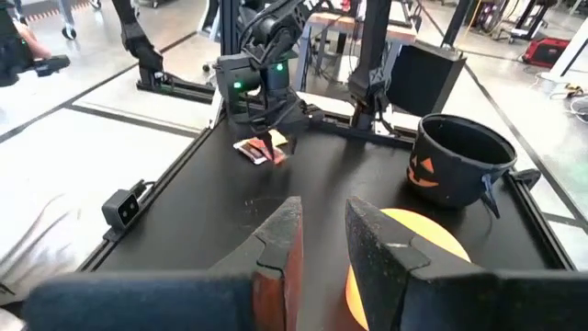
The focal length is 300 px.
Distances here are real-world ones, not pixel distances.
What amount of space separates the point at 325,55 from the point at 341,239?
322.5cm

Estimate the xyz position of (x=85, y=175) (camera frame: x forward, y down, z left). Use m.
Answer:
(1.675, 0.063, 1.175)

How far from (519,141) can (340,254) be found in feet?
9.427

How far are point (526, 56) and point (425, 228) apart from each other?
533.6 cm

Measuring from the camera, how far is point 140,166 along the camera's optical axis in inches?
69.92

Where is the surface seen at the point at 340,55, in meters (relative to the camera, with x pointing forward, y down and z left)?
(3.427, -1.245, -0.538)

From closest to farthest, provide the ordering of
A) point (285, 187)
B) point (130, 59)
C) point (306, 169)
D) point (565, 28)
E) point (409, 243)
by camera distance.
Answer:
point (409, 243) < point (285, 187) < point (306, 169) < point (130, 59) < point (565, 28)

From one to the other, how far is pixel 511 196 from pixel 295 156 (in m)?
0.485

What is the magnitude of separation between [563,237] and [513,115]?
171.0cm

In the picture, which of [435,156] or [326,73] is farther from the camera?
[326,73]

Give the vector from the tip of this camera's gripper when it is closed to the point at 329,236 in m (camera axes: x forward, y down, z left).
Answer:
(0.400, 0.105, -0.050)

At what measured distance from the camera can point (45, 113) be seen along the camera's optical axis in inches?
82.25

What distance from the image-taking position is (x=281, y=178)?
612mm

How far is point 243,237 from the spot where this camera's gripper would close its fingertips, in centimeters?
40.2

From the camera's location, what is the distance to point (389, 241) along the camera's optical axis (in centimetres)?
7.2

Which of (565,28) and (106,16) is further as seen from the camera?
(565,28)

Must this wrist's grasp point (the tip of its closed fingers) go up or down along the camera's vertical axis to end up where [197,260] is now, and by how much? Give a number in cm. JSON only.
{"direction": "down", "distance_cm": 12.6}

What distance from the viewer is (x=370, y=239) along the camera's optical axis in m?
0.080

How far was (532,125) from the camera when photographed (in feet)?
9.435

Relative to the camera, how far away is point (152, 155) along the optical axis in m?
1.864

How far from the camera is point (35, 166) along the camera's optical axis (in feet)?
5.529

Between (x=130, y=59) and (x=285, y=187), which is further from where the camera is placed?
(x=130, y=59)

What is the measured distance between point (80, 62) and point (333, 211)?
10.554ft

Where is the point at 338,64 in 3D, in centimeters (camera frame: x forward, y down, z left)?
(323.2, -107.4, -48.7)

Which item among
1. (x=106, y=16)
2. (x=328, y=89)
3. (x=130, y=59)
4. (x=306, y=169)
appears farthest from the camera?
(x=106, y=16)

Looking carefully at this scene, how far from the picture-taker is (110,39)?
128.90 inches

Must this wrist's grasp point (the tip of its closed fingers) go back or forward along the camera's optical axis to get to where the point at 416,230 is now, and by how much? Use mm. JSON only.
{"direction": "forward", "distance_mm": 308}
